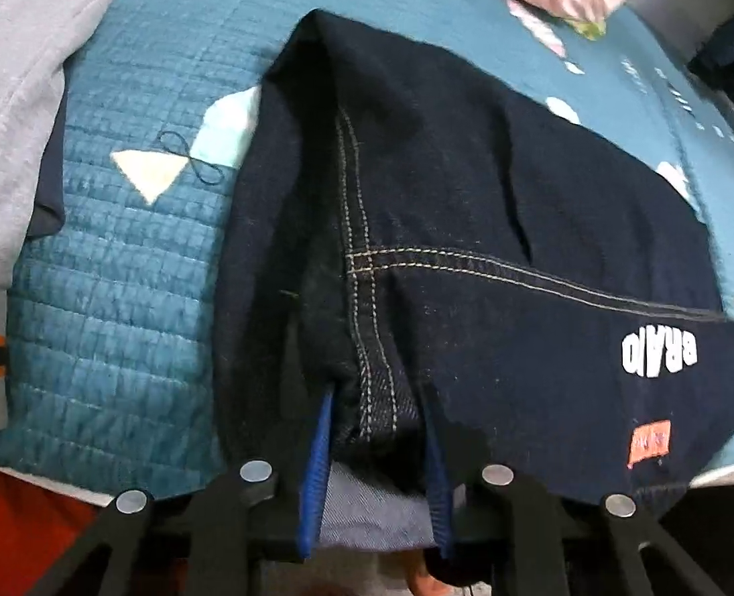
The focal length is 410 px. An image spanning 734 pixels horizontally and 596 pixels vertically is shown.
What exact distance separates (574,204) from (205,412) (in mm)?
224

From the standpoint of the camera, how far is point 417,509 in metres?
0.162

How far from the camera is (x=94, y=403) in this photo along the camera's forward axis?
0.131m

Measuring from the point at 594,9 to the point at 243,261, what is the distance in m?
0.536

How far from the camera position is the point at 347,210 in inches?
5.80

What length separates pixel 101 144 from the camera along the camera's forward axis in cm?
15.9

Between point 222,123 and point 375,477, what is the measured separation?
0.183 m

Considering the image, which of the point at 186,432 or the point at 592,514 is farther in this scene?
the point at 186,432

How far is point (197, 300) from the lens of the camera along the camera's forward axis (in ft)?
0.526

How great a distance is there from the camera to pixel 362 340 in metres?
0.122

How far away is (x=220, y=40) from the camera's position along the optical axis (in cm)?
20.7

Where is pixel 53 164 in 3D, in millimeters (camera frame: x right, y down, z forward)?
(-130, -55, 127)

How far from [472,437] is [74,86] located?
0.802ft

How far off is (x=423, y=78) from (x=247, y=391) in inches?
7.30

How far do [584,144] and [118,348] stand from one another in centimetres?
32.2

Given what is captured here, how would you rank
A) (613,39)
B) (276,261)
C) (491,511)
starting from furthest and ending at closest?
1. (613,39)
2. (276,261)
3. (491,511)

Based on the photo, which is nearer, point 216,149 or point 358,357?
point 358,357

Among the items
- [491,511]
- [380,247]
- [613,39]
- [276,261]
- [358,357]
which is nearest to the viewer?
[491,511]

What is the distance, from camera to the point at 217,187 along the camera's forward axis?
0.586ft

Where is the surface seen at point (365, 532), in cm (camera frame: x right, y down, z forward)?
(-0.1, 10.1, 15.7)

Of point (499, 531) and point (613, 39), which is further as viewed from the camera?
point (613, 39)

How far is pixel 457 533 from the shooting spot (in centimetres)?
6.3

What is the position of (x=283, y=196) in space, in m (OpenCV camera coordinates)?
(-0.037, -0.044, 0.174)
